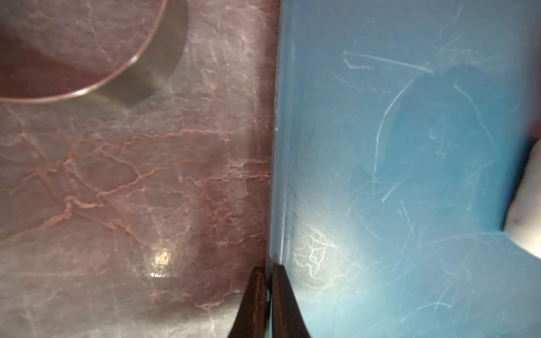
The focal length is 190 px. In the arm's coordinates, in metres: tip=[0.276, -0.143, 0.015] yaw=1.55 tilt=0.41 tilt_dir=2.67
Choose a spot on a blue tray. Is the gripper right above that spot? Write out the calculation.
Blue tray: at (401, 142)
Where the gripper would land: (268, 272)
Gap right in the image ~ 0.069 m
Gap up in the image ~ 0.061 m
Image right, in the arm's axes = (cos(yaw), sin(yaw)) = (cos(1.55), sin(1.55)) = (0.021, 1.000)
Image up, in the arm's axes = (-sin(yaw), cos(yaw)) = (-1.000, 0.021)
Move = gap right * image right + gap up * image up = 0.069 * (0.021, 1.000) + 0.061 * (-1.000, 0.021) = (-0.060, 0.070) m
Target = tip + move = (0.276, -0.143) + (-0.060, 0.070) = (0.216, -0.073) m
Length of the move = sqrt((-0.060)**2 + 0.070**2) = 0.092 m
Lined up (within 0.02 m)? 0.092 >= 0.02, so no
